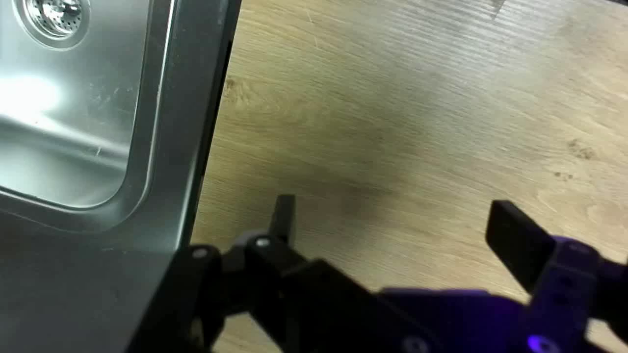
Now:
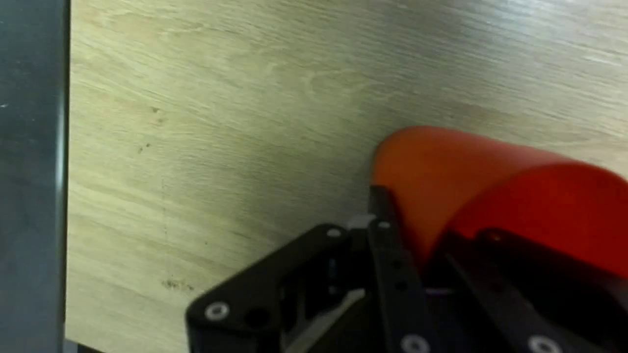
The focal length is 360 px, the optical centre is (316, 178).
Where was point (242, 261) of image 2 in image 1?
out of view
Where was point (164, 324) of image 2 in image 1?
out of view
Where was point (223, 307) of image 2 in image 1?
on the gripper
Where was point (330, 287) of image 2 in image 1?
out of view
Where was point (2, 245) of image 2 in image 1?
out of view
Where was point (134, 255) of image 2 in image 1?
out of view
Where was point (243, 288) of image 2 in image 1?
on the gripper
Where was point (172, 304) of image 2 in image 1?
out of view
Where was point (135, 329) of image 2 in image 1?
out of view
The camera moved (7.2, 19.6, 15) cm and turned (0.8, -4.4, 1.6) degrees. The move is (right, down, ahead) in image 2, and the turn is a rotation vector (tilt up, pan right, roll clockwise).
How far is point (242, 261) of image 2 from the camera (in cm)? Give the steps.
In image 1: out of view, so can't triangulate
Depth ≈ 29.9 cm
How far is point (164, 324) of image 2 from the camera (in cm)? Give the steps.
In image 1: out of view, so can't triangulate
Depth ≈ 33.7 cm
